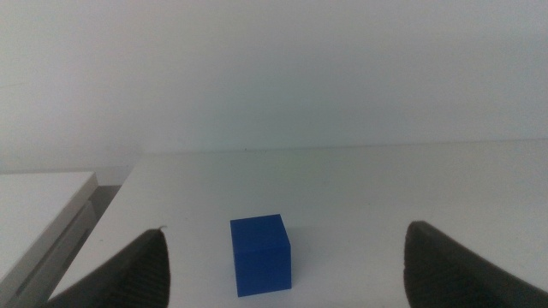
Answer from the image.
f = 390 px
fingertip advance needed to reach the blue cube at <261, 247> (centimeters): 17.9
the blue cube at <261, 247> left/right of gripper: left
